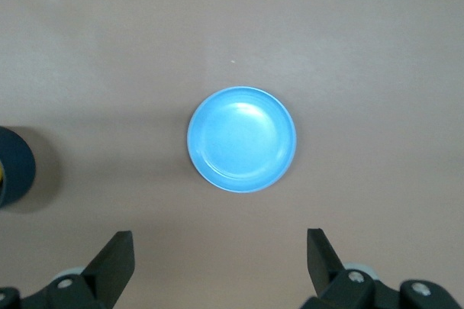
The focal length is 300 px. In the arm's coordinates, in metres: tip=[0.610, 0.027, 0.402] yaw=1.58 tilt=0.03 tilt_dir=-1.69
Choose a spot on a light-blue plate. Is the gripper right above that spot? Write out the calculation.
Light-blue plate: pixel (242, 131)
Going straight down, the gripper lands at: (237, 135)
Gap right in the image ~ 0.008 m
Gap up in the image ~ 0.007 m
Image right, in the arm's axes = (cos(yaw), sin(yaw)) = (cos(1.58), sin(1.58)) = (-0.009, 1.000)
Image up, in the arm's axes = (-sin(yaw), cos(yaw)) = (-1.000, -0.009)
Move = gap right * image right + gap up * image up = 0.008 * (-0.009, 1.000) + 0.007 * (-1.000, -0.009) = (-0.007, 0.008) m
Goal = tip + move = (0.610, 0.027) + (-0.007, 0.008) = (0.603, 0.035) m
Distance to move = sqrt((-0.007)**2 + 0.008**2) = 0.011 m
Lined up (within 0.02 m)? 0.011 < 0.02, so yes
